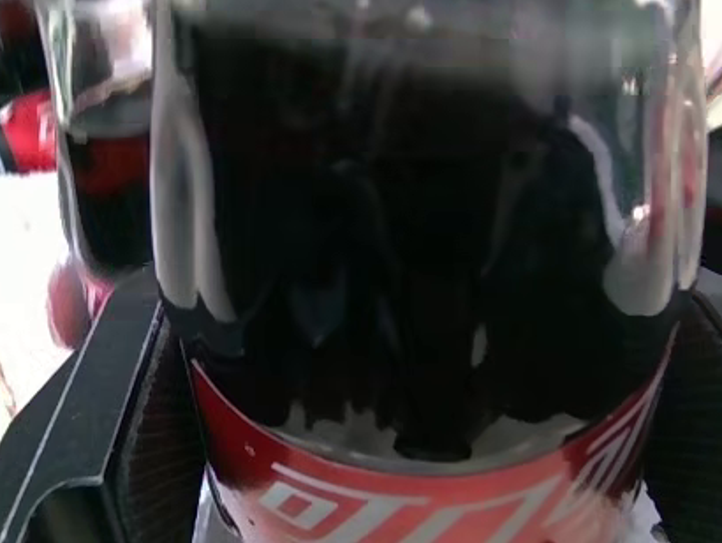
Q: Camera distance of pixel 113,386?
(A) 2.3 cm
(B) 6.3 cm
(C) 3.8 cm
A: (B) 6.3 cm
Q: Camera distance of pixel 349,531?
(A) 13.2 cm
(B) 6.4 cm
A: (B) 6.4 cm
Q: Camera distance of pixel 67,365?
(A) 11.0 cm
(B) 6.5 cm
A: (B) 6.5 cm
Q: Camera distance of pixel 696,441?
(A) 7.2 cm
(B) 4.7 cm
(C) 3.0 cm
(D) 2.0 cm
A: (A) 7.2 cm
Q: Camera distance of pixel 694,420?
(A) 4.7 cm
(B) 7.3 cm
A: (B) 7.3 cm
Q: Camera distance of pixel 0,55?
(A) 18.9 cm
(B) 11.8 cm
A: (A) 18.9 cm
